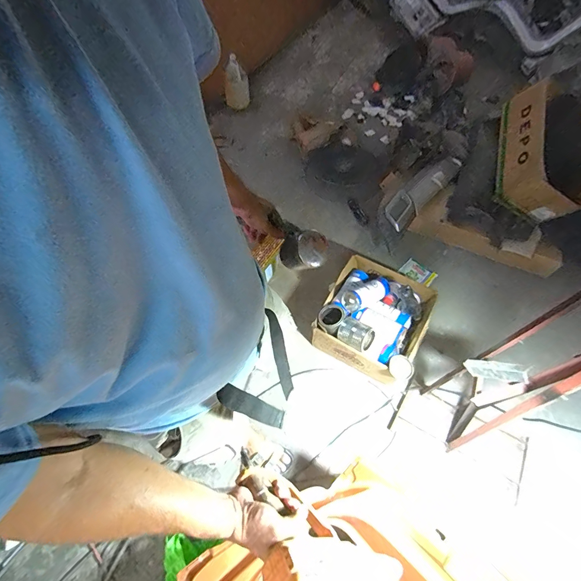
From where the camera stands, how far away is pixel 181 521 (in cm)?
38.5

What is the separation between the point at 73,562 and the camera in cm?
105.1

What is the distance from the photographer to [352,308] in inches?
49.02

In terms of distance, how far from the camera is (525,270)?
1.534 metres

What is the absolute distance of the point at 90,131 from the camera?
182 mm

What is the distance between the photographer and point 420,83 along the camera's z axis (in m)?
2.095

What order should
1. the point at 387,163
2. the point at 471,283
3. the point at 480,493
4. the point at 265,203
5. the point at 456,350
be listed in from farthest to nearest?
the point at 387,163
the point at 471,283
the point at 456,350
the point at 480,493
the point at 265,203

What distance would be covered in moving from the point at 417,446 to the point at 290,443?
46.2cm

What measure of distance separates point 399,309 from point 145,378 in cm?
115.2

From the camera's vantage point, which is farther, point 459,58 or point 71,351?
point 459,58

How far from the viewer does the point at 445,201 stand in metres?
1.597

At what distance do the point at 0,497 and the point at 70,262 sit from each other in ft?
0.609

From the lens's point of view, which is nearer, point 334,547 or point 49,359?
point 49,359

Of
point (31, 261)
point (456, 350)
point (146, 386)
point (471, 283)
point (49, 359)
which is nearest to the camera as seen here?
point (31, 261)

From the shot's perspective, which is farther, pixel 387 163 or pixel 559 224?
pixel 387 163

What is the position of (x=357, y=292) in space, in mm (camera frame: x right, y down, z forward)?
(248, 9, 1222)

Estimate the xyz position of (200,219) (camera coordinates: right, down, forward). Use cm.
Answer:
(-7.6, -6.1, 28.2)

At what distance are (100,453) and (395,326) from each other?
3.526ft

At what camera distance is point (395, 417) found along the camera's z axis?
126.0 centimetres

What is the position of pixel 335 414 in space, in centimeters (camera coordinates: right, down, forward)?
(17.7, 48.7, 129.6)

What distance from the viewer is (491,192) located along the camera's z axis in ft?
5.004

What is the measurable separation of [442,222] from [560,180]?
0.617 meters

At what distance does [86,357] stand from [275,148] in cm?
203.8
